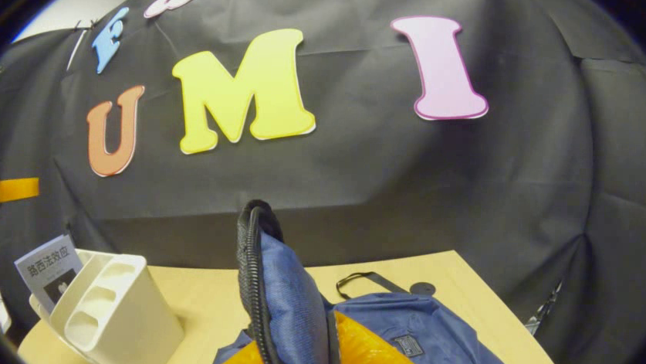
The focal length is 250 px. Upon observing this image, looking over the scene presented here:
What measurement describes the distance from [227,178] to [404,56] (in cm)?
52.0

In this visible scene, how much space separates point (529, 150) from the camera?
446 mm

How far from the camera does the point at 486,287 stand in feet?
1.327

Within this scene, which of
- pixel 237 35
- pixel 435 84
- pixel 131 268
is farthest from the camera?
pixel 237 35

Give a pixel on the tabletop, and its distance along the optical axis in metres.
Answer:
[204,300], 0.461 metres

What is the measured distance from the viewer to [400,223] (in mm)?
555

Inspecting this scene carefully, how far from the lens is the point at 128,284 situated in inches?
9.57

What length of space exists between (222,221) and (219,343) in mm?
338

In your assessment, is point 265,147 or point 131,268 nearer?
point 131,268

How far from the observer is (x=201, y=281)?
1.782 ft

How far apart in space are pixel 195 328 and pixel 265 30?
77.9 centimetres

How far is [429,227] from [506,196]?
0.228 meters

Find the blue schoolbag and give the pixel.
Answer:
(437, 346)

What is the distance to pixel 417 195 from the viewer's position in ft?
1.729

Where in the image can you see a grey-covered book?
(50, 273)

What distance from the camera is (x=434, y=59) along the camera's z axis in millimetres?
430

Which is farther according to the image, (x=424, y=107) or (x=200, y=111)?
(x=200, y=111)

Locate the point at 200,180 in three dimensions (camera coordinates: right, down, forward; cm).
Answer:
(-30.8, -1.1, 56.6)

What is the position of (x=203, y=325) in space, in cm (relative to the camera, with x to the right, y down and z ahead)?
(-24.1, 31.6, 36.7)

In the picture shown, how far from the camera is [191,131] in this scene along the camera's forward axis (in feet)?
1.819
